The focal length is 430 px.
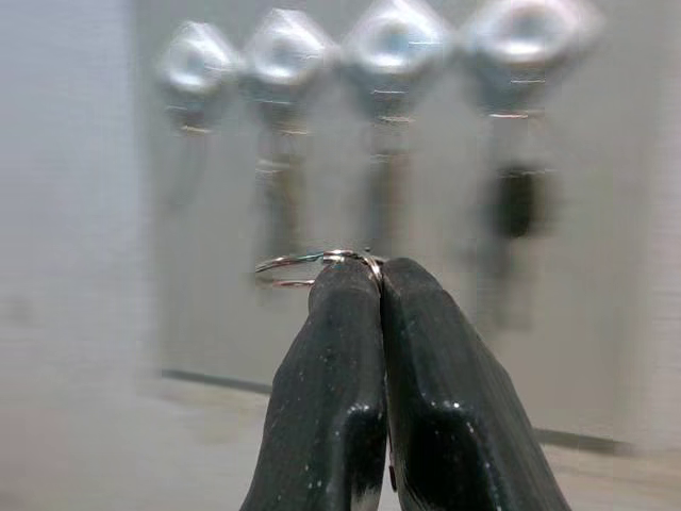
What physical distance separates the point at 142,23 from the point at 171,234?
5.05 inches

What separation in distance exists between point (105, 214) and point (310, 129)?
0.17m

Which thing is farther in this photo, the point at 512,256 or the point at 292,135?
the point at 292,135

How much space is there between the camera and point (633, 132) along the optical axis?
185mm

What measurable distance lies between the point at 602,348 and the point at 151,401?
294mm

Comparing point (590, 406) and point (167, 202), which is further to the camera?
point (167, 202)

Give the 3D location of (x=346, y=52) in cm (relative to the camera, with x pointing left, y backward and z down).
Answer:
(-0.4, -21.4, -10.0)

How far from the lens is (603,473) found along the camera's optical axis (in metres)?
0.22

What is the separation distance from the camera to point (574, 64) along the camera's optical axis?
186mm

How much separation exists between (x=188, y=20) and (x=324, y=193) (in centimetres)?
12.7

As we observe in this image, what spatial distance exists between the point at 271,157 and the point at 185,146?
0.06m

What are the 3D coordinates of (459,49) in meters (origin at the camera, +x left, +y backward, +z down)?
(-0.056, -0.197, -0.094)

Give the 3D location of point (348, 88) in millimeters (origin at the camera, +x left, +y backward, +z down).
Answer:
(-5, -219, -83)

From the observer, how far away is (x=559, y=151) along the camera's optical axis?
193mm

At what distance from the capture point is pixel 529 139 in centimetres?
19.5

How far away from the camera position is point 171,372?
302 millimetres

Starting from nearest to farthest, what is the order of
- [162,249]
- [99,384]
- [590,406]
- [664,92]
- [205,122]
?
[664,92], [590,406], [205,122], [162,249], [99,384]

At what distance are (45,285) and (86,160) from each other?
0.11 m

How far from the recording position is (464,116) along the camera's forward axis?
203mm

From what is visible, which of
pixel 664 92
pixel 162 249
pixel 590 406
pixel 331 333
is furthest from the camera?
pixel 162 249

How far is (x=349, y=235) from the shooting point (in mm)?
232

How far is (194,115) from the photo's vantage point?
25.3 centimetres
